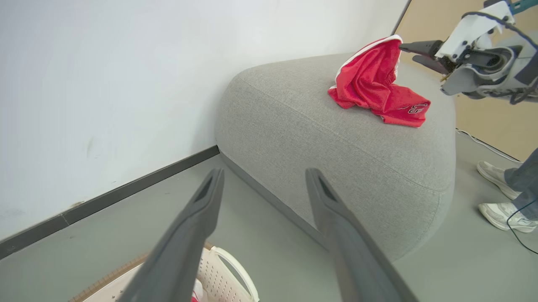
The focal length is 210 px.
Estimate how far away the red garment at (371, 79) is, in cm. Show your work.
True size ≈ 15.6 cm
Endpoints: (358, 51), (391, 123)
Size in the image = √((391 - 358)² + (123 - 51)²) = 79 px
Depth = focal length × true size / size in the image = 210 × 15.6 / 79 = 41.5 cm
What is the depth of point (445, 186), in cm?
34.5
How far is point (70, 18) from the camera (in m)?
0.286
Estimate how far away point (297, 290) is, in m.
0.471
